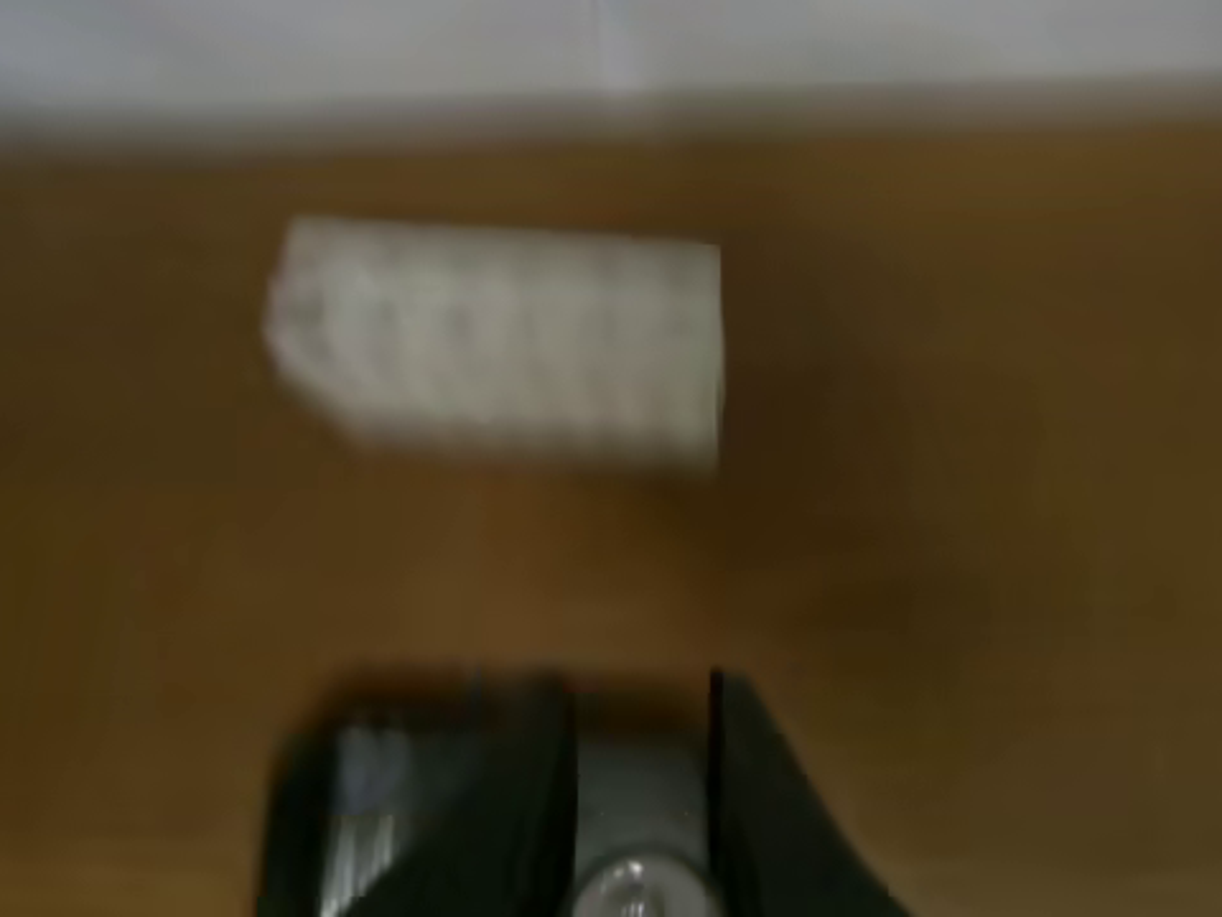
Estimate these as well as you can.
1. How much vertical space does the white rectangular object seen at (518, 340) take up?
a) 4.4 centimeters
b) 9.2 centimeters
b) 9.2 centimeters
